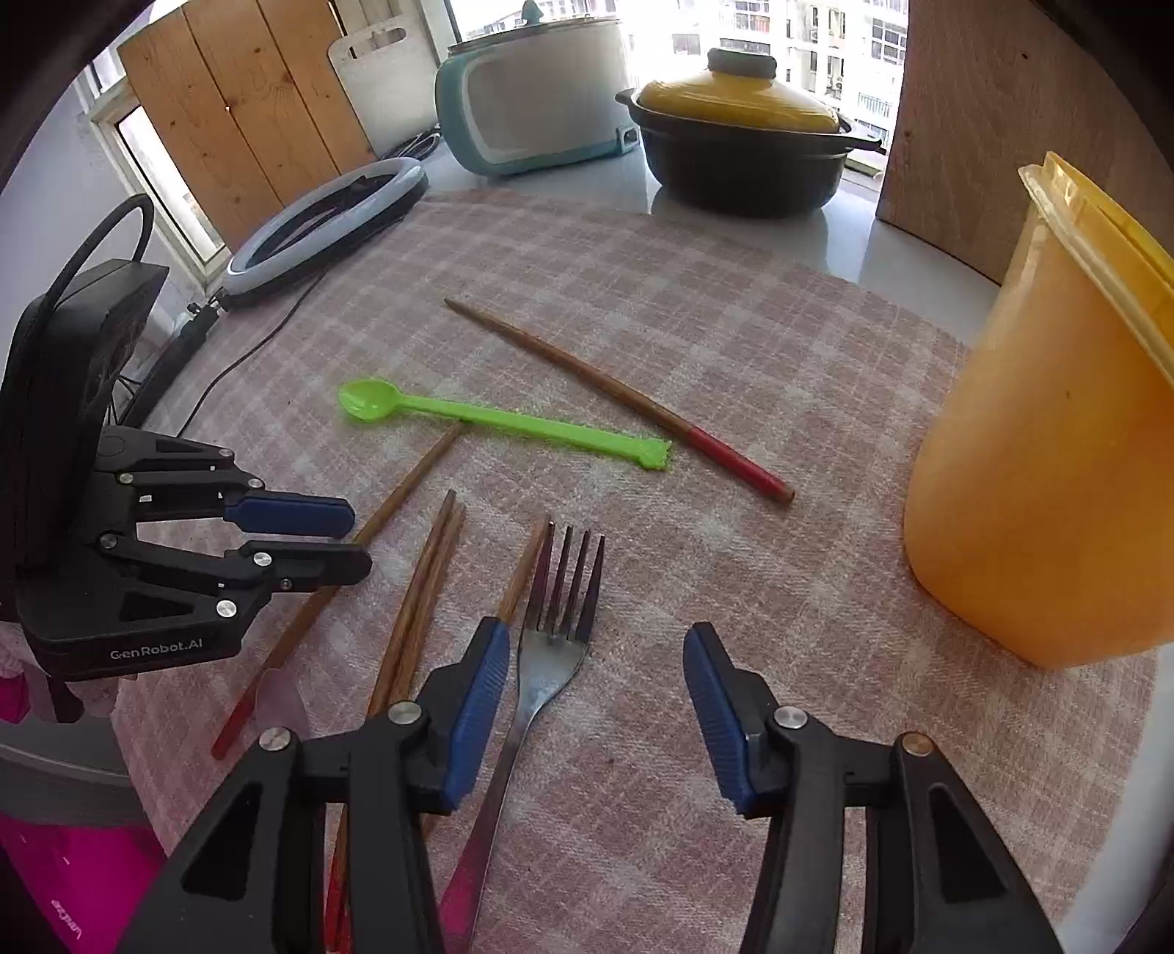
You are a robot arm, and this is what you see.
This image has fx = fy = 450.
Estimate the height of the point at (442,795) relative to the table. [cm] ~8.2 cm.
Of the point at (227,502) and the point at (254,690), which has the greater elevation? The point at (227,502).
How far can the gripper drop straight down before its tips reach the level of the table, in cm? ~2.3 cm.
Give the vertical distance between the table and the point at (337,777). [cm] ~8.5 cm.
